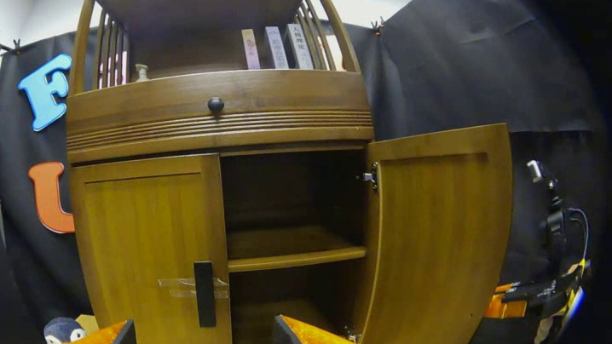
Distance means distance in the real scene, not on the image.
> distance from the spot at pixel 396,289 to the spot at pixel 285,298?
about 49.4 cm
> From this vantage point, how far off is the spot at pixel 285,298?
about 78.8 cm
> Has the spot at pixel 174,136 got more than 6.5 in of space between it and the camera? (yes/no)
yes
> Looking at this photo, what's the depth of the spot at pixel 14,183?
about 55.8 cm
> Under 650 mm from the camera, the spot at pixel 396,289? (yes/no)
yes
